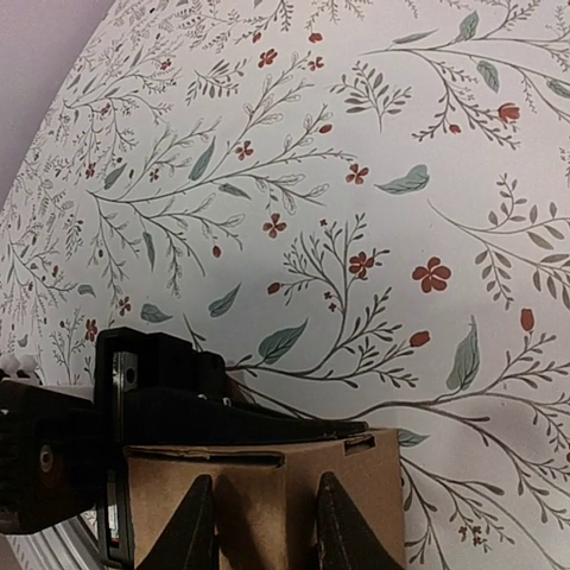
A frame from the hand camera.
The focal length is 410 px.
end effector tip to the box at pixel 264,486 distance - 0.9 cm
